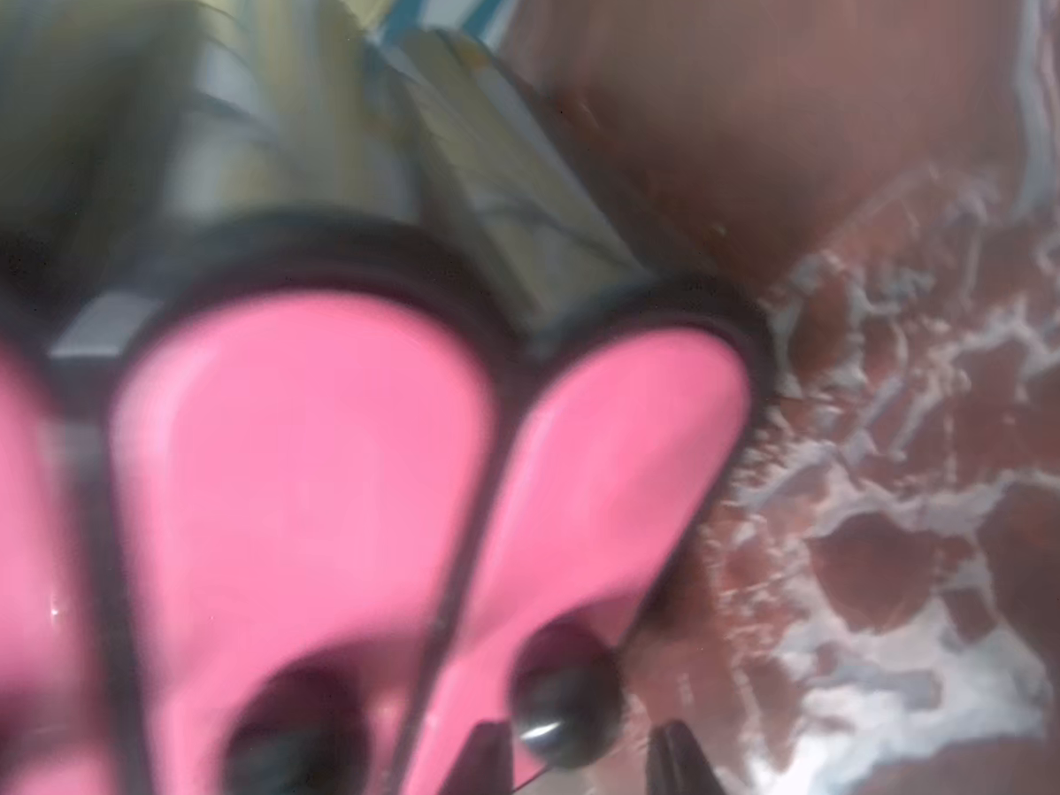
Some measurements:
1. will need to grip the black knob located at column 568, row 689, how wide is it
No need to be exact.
0.03 metres
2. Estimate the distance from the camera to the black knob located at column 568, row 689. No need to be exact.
0.14 metres
